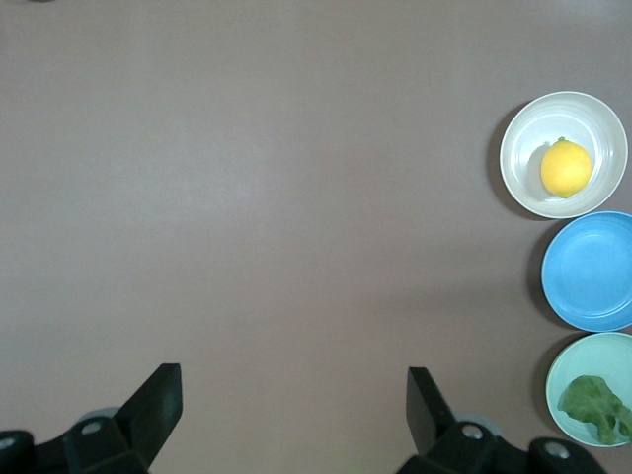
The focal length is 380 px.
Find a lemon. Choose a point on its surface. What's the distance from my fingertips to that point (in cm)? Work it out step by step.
Where the fingertips would meet: pixel (295, 385), depth ≈ 16.4 cm
Lemon: pixel (567, 163), depth ≈ 58.4 cm
Forward = object depth - fingertip depth = 58.4 - 16.4 = 42.0 cm
Right of the fingertips ≈ 39.2 cm
Down from the fingertips ≈ -18.2 cm
Total distance = √(forward² + right² + down²) = √(42.0² + 39.2² + (-18.2)²) = 60.3 cm
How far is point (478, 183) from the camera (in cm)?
63.4
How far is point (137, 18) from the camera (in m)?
0.618
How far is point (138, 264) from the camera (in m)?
0.657
